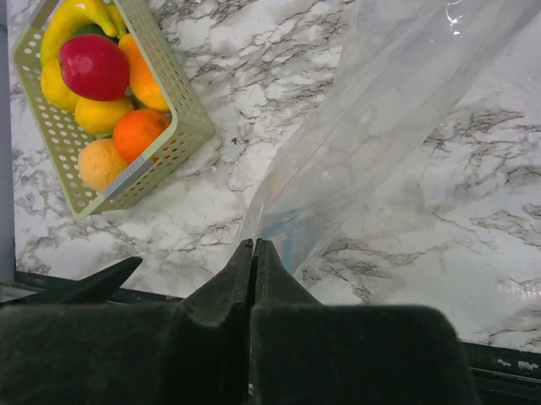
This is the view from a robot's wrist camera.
Judging by depth only, is the surface at (208, 21) nearer to the viewer than the surface at (333, 153)? True or false?
Answer: False
Which object lies further away from the lens, the surface at (144, 279) or the surface at (238, 59)?
Answer: surface at (144, 279)
Not the pixel distance, the real one: how far is the surface at (208, 21) from the surface at (197, 225) in cm?
Answer: 26.7
What is the depth value of the surface at (155, 293) in cm?
Answer: 48.1
Need the closer of the surface at (197, 225) and the surface at (223, 359) to the camera.
Answer: surface at (223, 359)
Distance from the surface at (223, 359) to the surface at (333, 153) in cm?
Answer: 31.7
